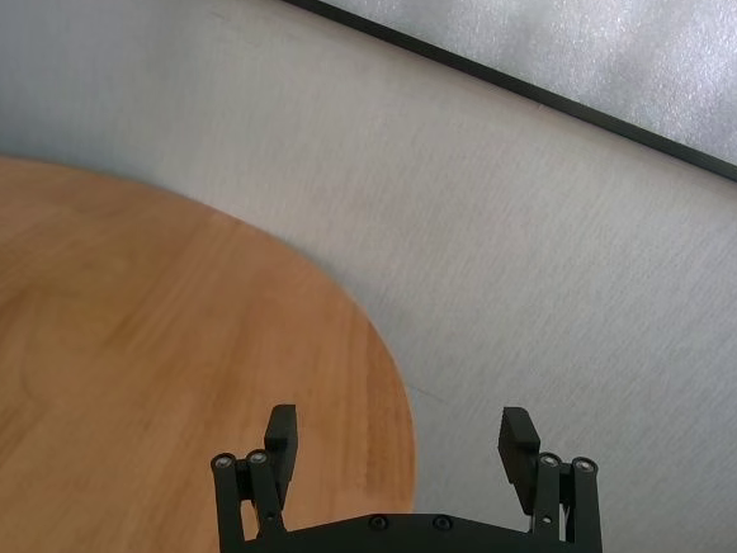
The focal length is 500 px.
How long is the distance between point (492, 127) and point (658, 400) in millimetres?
352

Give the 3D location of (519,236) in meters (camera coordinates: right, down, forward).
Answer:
(0.157, -0.041, 0.522)

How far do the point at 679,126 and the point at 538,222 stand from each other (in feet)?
0.475

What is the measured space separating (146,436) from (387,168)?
35.1 cm

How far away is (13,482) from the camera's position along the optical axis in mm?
246

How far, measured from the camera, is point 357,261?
1.906 ft

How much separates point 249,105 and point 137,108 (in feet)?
0.468

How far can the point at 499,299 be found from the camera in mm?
553

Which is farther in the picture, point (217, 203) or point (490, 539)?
point (217, 203)

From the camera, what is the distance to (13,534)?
22.6cm

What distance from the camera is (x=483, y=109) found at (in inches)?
19.12

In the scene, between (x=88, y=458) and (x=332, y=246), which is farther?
(x=332, y=246)

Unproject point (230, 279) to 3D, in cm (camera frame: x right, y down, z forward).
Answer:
(-13.2, 0.3, 47.6)

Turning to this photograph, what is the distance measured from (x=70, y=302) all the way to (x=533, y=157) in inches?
16.76

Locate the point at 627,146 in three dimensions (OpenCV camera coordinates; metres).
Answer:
(0.240, -0.121, 0.465)

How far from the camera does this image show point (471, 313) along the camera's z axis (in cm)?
56.8

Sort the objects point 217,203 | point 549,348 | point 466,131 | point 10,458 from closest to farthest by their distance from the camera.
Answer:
point 10,458 < point 466,131 < point 549,348 < point 217,203

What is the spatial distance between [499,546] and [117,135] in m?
0.636

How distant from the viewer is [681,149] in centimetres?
43.3

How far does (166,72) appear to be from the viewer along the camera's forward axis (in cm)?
55.3

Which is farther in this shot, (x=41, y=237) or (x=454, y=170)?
(x=454, y=170)

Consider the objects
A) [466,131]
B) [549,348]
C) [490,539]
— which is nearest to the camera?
[490,539]

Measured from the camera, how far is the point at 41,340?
33.2 cm
